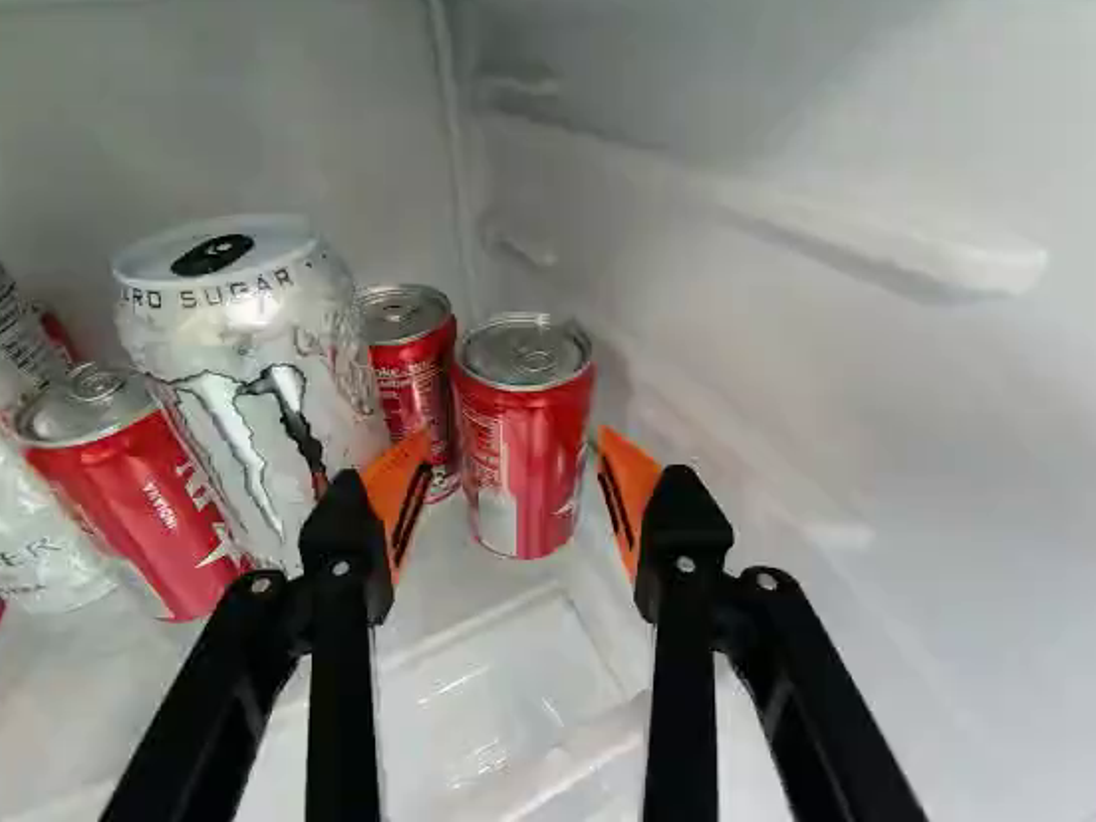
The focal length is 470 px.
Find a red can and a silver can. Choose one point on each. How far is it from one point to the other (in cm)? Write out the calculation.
Red can: at (523, 366), depth: about 17.7 cm
Silver can: at (237, 314), depth: about 11.8 cm
Difference in the image plane: about 7.4 cm
Depth difference = 17.7 - 11.8 = 5.9 cm
Total distance = sqrt(difference in the image plane^2 + depth difference^2) = sqrt(7.4^2 + 5.9^2) = 9.5 cm
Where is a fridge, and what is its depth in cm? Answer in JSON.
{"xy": [783, 128], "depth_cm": 12.8}
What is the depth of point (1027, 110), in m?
0.08
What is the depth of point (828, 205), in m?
0.12
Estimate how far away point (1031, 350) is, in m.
0.10
